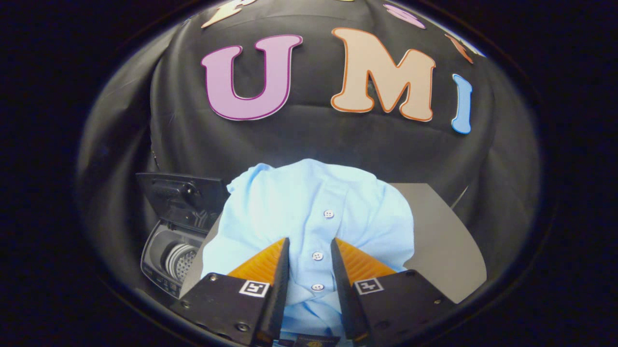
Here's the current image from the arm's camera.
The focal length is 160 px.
(1) Is the point at x=421, y=223 nearer than 9.3 cm to the camera or not? Yes or no?
Solution: No
(2) Of the point at x=332, y=99 and the point at x=388, y=280, which one is farther from the camera?
Solution: point at x=332, y=99
(3) How much distance separates the camera from the point at x=325, y=144? Measure in cm.
Solution: 41.2
(4) The point at x=414, y=114 — depth? Measure in cm.
Solution: 34.2
(5) Is the point at x=205, y=216 nearer than 67 cm to the camera or not? Yes or no?
Solution: Yes
